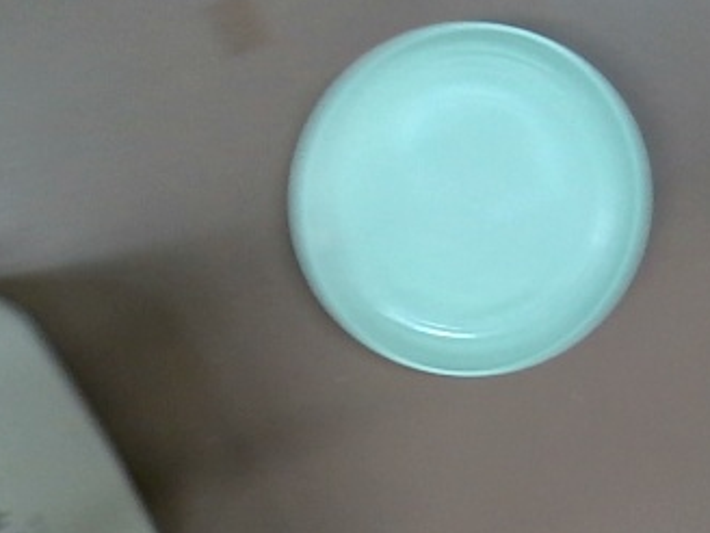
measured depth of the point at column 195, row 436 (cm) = 55
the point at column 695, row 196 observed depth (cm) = 50
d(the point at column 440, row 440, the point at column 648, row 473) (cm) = 14
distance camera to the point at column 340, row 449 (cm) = 54
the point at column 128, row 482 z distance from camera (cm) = 53
